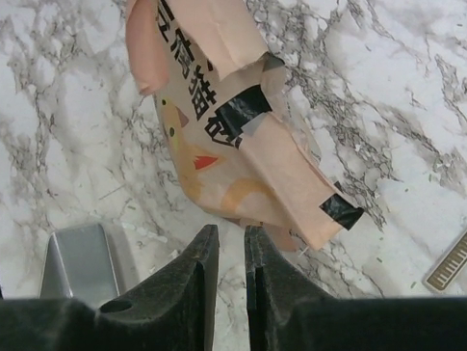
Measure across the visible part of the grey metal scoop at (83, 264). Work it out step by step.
Real span ~ 6.3 cm
Edges: (46, 258), (114, 269)
Span in pixels = sqrt((114 - 46)**2 + (269 - 258)**2) = 69 px
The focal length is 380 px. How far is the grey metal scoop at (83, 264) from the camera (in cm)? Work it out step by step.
Depth = focal length * real span / span in pixels = 380 * 6.3 / 69 = 34.7 cm
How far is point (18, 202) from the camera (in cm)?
40.6
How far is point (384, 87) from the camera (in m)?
0.43
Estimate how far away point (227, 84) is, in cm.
22.7
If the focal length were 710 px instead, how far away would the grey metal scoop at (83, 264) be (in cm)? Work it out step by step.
Depth = focal length * real span / span in pixels = 710 * 6.3 / 69 = 64.8 cm
